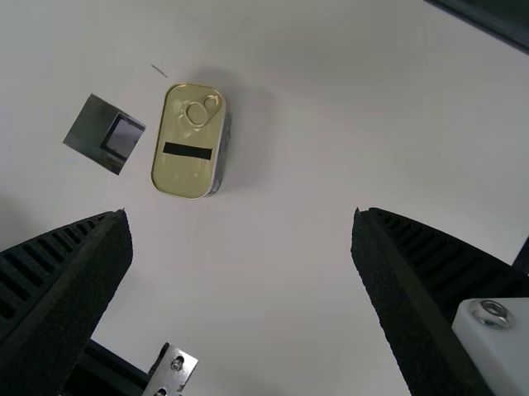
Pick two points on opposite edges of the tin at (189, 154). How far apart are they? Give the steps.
True size ≈ 9.8 cm
Opposite edges: (182, 196), (203, 86)
Apparent size = sqrt((203 - 182)^2 + (196 - 86)^2) = 112 px
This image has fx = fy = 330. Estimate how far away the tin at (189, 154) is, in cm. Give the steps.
Distance = focal length * true size / apparent size = 330 * 9.8 / 112 = 28.9 cm
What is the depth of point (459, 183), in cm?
31.4
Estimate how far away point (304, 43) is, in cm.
32.5
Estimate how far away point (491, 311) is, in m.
0.062
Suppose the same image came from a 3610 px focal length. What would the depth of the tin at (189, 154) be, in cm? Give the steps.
Distance = focal length * true size / apparent size = 3610 * 9.8 / 112 = 315.9 cm
